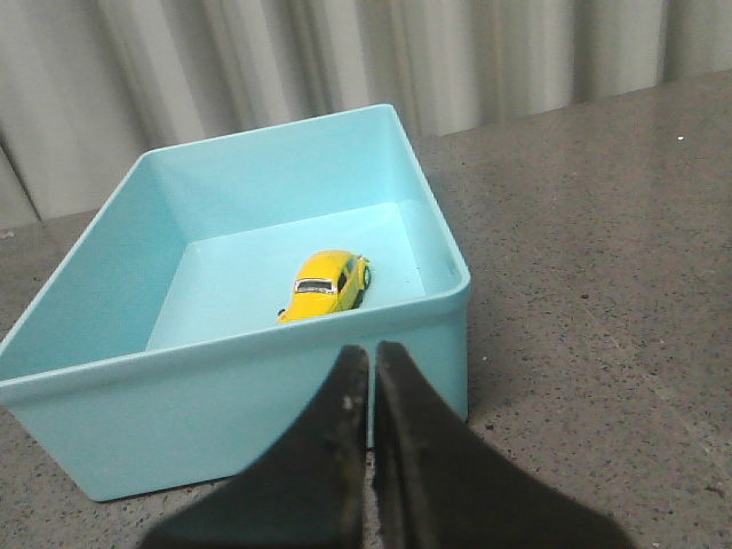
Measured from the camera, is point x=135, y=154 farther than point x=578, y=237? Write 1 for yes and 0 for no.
1
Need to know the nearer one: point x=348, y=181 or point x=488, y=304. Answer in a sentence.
Between point x=348, y=181 and point x=488, y=304, the one that comes first in depth is point x=488, y=304.
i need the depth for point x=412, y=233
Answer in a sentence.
Point x=412, y=233 is at a depth of 0.481 metres.
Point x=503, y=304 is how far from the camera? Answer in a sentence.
Point x=503, y=304 is at a depth of 0.424 metres.
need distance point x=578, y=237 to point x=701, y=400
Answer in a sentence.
Taking depth into account, point x=578, y=237 and point x=701, y=400 are 0.191 metres apart.
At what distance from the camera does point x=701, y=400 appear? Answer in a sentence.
Along the camera's viewing axis, point x=701, y=400 is 0.322 metres out.
